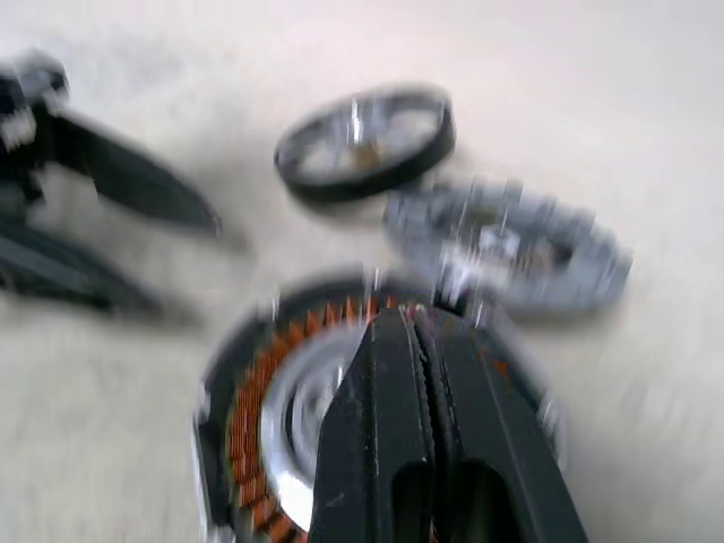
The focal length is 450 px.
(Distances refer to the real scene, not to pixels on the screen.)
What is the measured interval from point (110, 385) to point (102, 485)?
0.030 m

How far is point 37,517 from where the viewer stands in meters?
0.119

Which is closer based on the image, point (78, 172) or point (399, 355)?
point (399, 355)

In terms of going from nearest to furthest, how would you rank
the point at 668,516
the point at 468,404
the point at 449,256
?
the point at 468,404 → the point at 668,516 → the point at 449,256

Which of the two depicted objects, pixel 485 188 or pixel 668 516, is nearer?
pixel 668 516

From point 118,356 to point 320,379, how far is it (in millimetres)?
72

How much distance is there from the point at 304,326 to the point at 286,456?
3.5cm

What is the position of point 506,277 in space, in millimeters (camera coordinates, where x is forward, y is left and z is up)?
(138, -47, -2)

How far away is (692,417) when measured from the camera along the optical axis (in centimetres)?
12.1

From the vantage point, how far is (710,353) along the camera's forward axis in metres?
0.132

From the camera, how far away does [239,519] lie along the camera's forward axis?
0.101 meters

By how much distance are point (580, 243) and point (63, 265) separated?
0.528 ft

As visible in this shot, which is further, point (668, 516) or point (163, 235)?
point (163, 235)

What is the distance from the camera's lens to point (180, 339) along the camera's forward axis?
147 mm

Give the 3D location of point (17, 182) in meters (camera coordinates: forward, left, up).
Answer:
(0.158, 0.120, 0.032)

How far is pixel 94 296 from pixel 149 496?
0.061 meters

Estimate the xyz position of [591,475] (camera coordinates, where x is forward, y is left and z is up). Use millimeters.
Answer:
(112, -60, -51)

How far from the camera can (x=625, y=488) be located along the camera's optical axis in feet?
0.359

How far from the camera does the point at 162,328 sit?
0.492ft

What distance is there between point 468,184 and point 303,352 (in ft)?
0.323

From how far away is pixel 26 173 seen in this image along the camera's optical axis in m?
0.162

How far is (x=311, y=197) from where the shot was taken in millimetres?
181

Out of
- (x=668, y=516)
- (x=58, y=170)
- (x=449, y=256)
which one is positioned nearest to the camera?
(x=668, y=516)
